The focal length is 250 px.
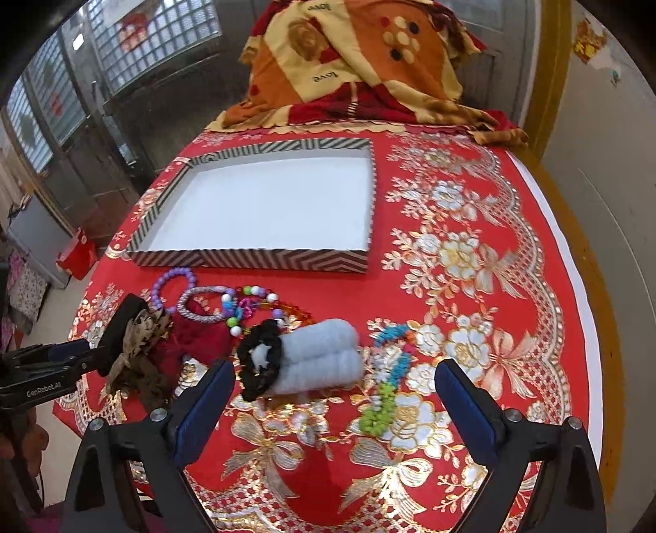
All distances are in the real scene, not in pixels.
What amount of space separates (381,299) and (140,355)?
0.25m

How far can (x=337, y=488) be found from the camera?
155 mm

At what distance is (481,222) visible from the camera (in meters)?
0.28

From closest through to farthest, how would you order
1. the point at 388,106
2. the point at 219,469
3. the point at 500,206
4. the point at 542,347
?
the point at 219,469
the point at 542,347
the point at 500,206
the point at 388,106

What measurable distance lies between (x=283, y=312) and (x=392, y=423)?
0.461 feet

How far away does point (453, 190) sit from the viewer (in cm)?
31.1

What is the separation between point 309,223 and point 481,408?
0.868 feet

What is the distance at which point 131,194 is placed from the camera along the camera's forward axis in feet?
3.14

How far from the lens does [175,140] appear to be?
2.632ft

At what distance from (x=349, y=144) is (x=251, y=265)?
243 millimetres

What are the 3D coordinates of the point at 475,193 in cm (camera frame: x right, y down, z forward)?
(21.2, -14.3, 30.6)

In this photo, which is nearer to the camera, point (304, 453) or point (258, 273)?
point (304, 453)

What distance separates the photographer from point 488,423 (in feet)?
0.20

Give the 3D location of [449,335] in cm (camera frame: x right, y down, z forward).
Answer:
(10.9, 4.0, 21.0)

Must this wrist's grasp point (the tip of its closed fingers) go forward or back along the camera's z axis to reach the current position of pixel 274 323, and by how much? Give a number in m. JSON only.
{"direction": "forward", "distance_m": 0.060}

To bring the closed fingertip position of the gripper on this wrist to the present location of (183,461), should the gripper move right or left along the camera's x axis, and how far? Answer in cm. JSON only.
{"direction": "left", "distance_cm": 4.9}

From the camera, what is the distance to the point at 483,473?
14.2cm

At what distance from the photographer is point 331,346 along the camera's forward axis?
7.02 inches

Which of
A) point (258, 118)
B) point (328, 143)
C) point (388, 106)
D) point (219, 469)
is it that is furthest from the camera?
point (258, 118)

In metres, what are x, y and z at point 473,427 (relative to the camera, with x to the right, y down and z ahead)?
(0.052, 0.049, 0.071)

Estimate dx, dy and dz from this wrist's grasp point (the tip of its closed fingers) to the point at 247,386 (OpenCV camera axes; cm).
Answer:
(-6.3, 3.5, 4.4)

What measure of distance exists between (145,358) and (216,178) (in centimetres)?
31.8

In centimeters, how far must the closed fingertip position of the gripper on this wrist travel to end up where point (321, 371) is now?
5.0

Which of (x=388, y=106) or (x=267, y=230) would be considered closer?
(x=267, y=230)

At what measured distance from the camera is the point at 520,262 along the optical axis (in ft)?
0.79

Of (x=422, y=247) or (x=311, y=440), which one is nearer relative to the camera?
(x=311, y=440)

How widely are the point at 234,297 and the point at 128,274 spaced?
22.0 centimetres
